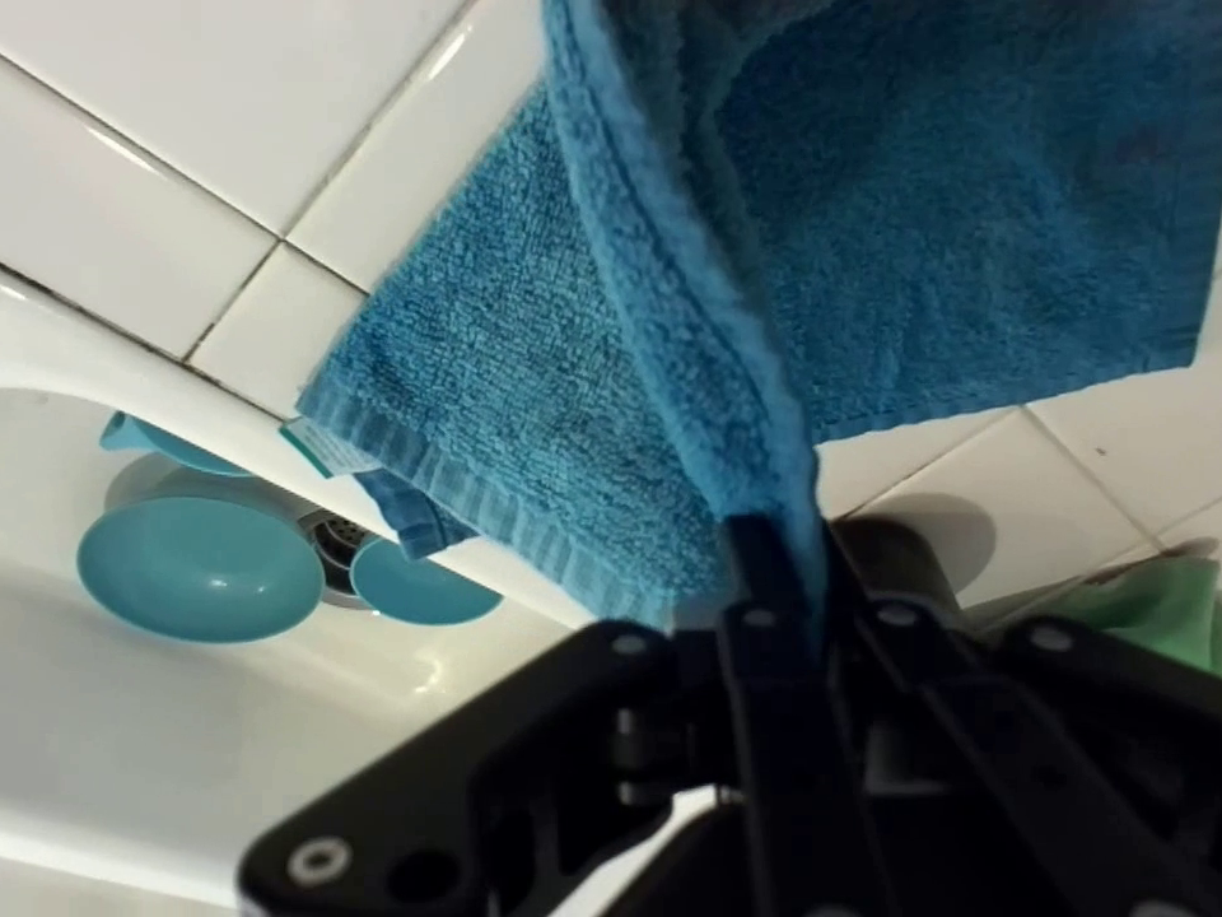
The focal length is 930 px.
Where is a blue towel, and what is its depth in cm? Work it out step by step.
Location: (826, 220)
Endpoints: (360, 312), (1202, 312)
Size in pixels = 1202 - 360 = 842 px
Real size: about 26.4 cm
Depth = focal length * real size / size in pixels = 930 * 26.4 / 842 = 29.2 cm
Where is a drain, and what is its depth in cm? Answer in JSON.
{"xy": [339, 543], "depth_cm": 60.0}
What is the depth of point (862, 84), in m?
0.241
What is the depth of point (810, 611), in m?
0.140
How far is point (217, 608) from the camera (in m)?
0.621
